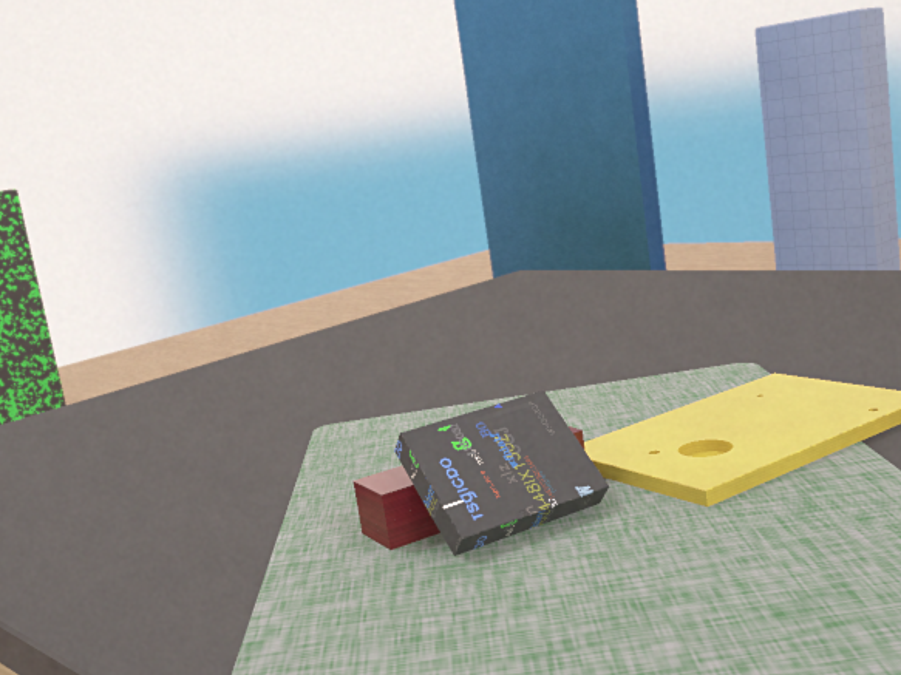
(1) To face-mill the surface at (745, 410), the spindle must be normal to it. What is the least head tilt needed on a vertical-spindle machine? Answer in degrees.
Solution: 0
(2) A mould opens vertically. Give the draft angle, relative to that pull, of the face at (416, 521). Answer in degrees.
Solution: 0
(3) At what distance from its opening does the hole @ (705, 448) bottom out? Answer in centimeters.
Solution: 0.7
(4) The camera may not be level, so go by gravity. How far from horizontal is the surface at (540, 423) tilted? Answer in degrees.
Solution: 42
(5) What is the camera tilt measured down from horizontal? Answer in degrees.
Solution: 11
